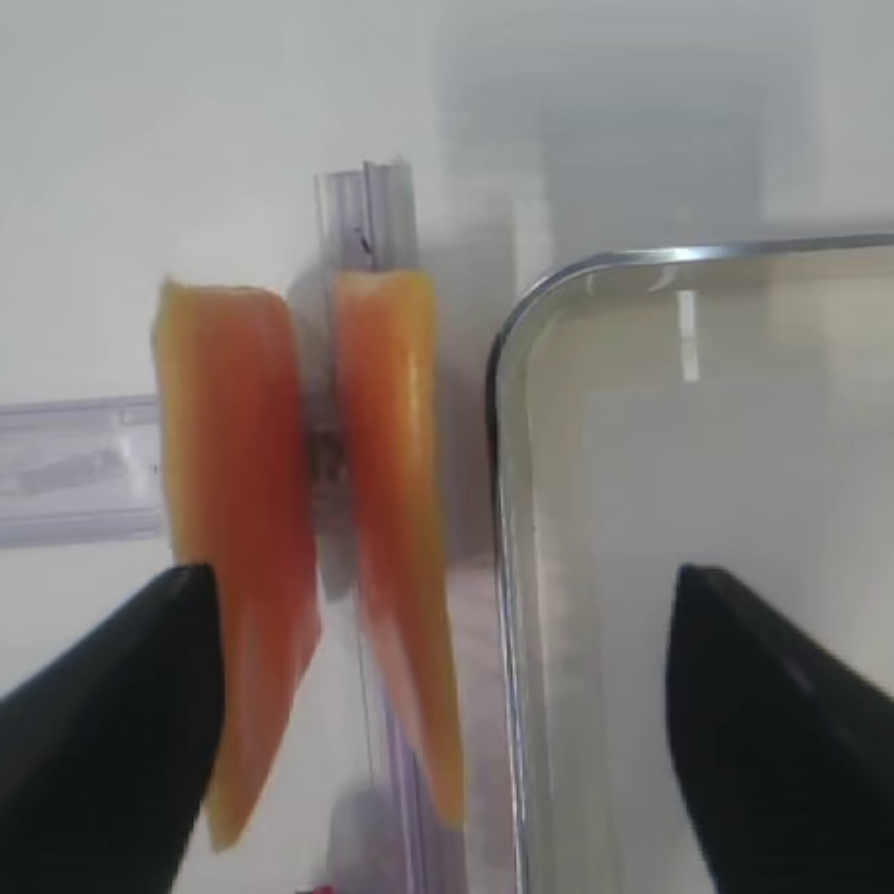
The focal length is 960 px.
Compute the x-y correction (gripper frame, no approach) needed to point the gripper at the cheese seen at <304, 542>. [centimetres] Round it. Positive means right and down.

[-3, 4]

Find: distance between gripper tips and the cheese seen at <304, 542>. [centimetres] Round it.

10

